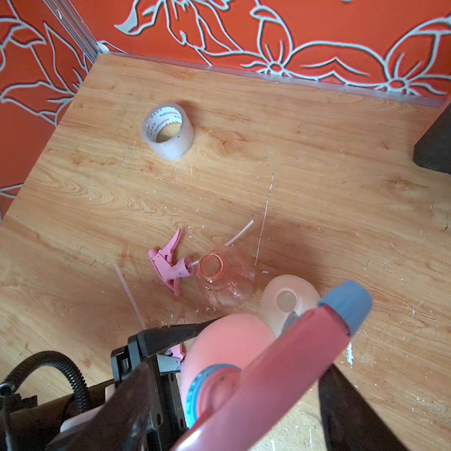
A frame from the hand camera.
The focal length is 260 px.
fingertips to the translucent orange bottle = 0.229 m
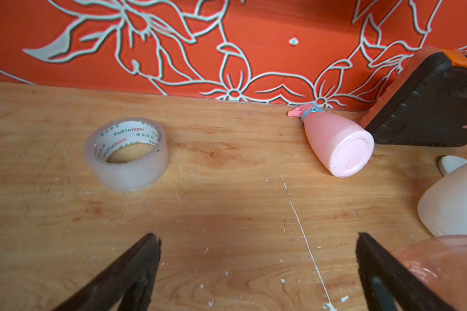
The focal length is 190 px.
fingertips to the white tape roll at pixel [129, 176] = 0.219 m
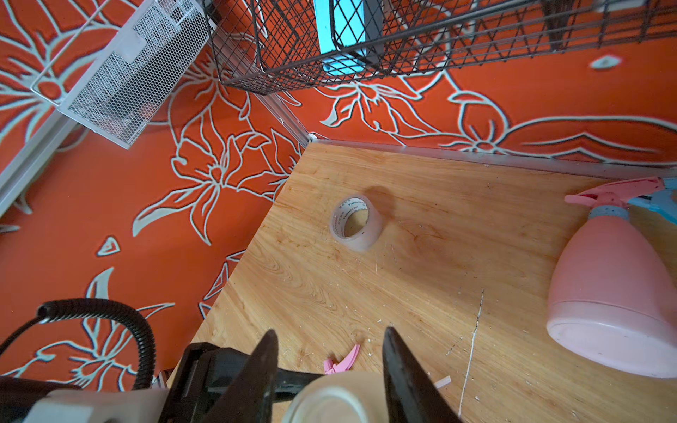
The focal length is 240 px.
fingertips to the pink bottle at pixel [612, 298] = 0.252 m
